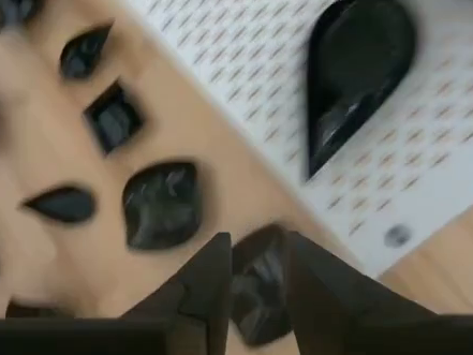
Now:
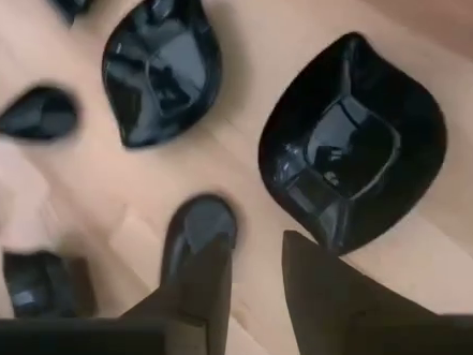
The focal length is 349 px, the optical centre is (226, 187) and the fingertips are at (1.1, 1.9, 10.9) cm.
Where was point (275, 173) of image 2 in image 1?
[231, 283]
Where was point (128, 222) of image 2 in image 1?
[115, 295]
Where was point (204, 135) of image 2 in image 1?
[184, 249]
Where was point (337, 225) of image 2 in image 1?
[257, 322]
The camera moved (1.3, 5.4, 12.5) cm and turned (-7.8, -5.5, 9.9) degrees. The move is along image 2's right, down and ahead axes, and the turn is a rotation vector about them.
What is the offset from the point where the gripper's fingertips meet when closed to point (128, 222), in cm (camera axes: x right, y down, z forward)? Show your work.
In image 1: (115, 295)
Lens distortion: small
Without the rotation = (115, 295) rotated by (7.8, 5.5, -9.9) degrees = (169, 257)
Parallax in x = 169 − 128 = 41 px
Pixels from centre = 169 − 226 = -57 px
Depth = (focal length × move right − pixels from centre × move ahead) / parallax = (349 × 1.3 − (-57) × 12.5) / 41 = (453.7 − (-712.5)) / 41 = 1166.2 / 41 = 28.4 cm
Right of the camera = (x − centre x) × depth / focal length = (128 − 226) × 28.4 / 349 = -8.0 cm
Down from the camera = (y − centre y) × depth / focal length = (222 − 187) × 28.4 / 349 = 2.8 cm
Offset = (right, down, depth) − fingertips = (-8.0, 2.8, 28.4) − (1.1, 1.9, 10.9) = (-9.1, 0.9, 17.5) cm
Would the fingertips close on that exact spot? no
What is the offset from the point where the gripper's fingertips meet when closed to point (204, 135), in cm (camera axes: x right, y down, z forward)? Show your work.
In image 1: (184, 249)
Lens distortion: small
Without the rotation = (184, 249) rotated by (7.8, 5.5, -9.9) degrees = (225, 204)
Parallax in y = 204 − 135 = 69 px
Pixels from centre = 204 − 187 = 17 px
Depth = (focal length × move down − pixels from centre × move ahead) / parallax = (349 × 5.4 − 17 × 12.5) / 69 = (1884.6 − 212.5) / 69 = 1672.1 / 69 = 24.2 cm
Right of the camera = (x − centre x) × depth / focal length = (204 − 226) × 24.2 / 349 = -1.5 cm
Down from the camera = (y − centre y) × depth / focal length = (135 − 187) × 24.2 / 349 = -3.6 cm
Offset = (right, down, depth) − fingertips = (-1.5, -3.6, 24.2) − (1.1, 1.9, 10.9) = (-2.6, -5.5, 13.3) cm
Would the fingertips close on that exact spot? no
